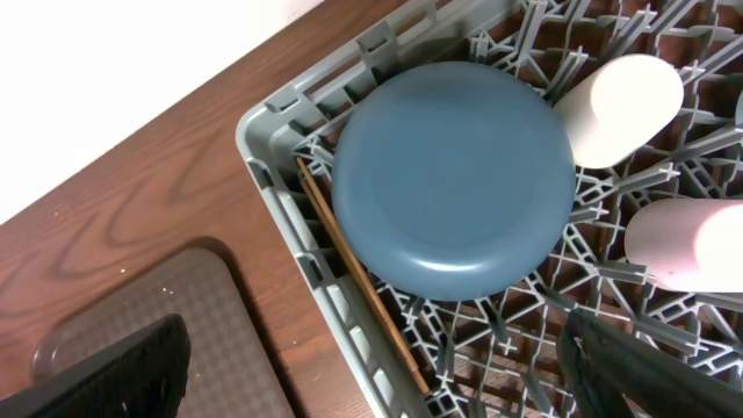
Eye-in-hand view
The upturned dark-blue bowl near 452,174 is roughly 18.0 cm across.
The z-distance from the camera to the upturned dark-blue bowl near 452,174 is 27.2 cm.
